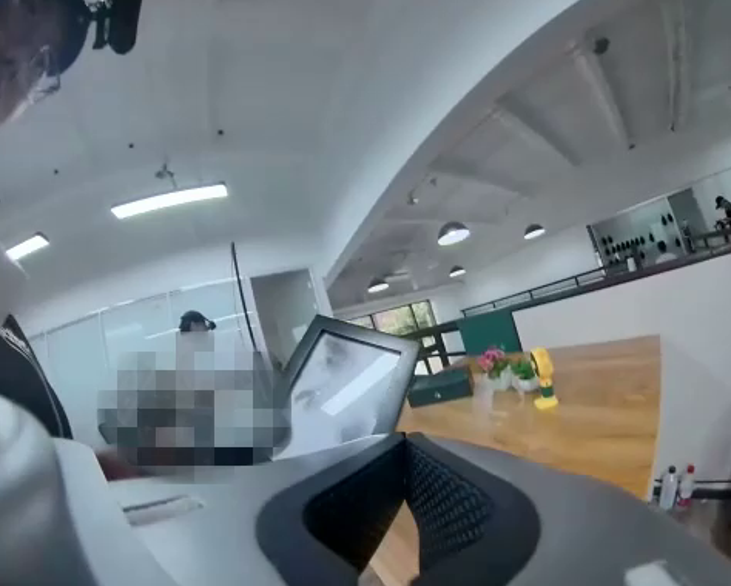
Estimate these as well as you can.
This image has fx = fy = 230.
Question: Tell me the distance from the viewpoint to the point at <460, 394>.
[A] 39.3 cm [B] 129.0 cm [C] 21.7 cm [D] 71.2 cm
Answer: D

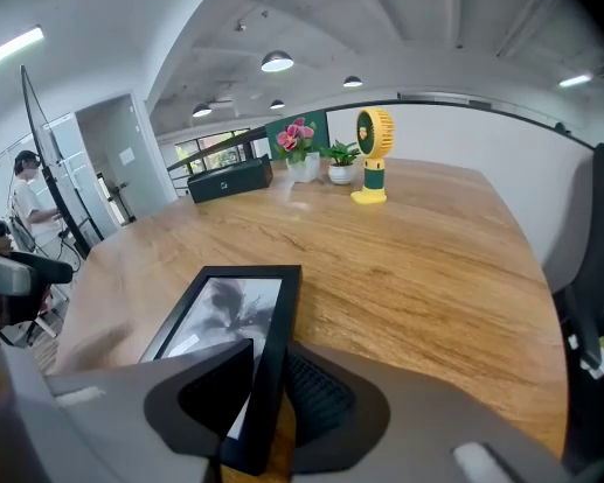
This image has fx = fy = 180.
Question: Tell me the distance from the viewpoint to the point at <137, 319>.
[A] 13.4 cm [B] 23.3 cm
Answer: A

